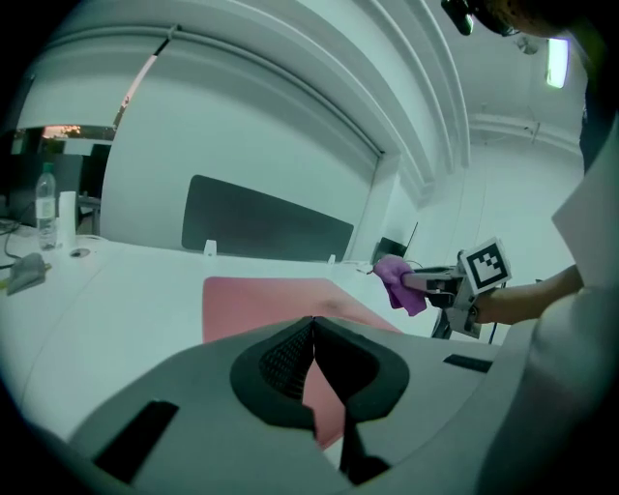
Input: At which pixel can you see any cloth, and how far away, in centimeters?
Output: (398, 282), 27.0 cm
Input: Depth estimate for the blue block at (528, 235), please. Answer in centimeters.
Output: no blue block in this image
